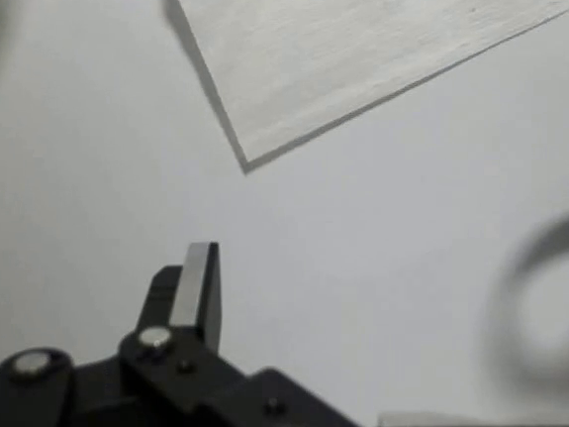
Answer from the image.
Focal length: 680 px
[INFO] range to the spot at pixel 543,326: 11.3 in
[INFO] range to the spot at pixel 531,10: 9.7 in
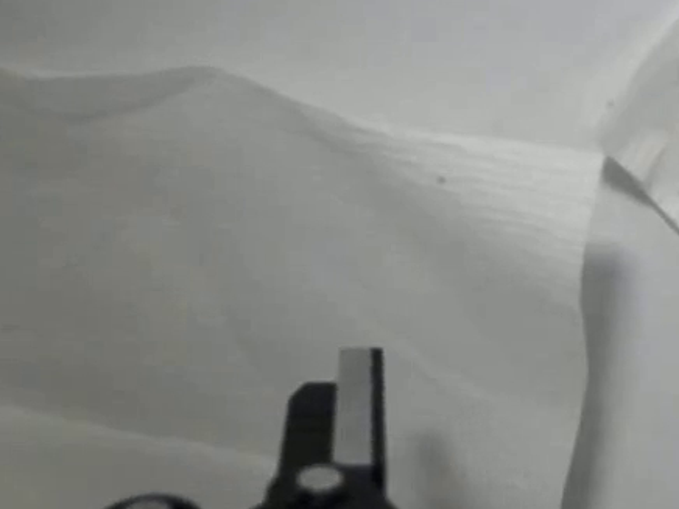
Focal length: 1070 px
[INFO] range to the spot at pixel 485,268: 7.4 in
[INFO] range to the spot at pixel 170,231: 8.1 in
